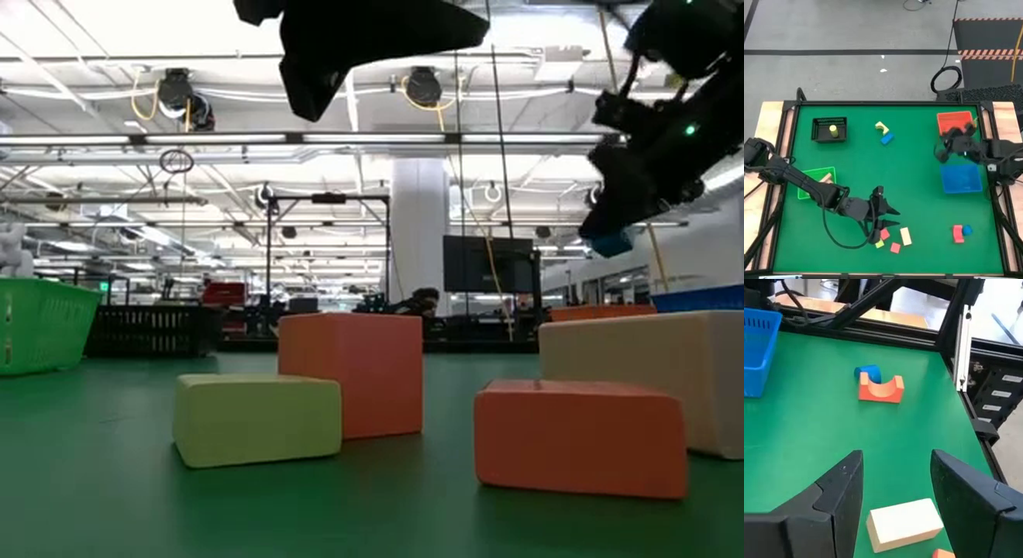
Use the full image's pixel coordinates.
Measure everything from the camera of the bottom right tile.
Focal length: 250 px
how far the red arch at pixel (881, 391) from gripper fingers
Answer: 0.257 m.
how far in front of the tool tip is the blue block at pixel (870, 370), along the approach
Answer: 0.279 m.
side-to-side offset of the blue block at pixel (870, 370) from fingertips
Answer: Left 0.014 m.
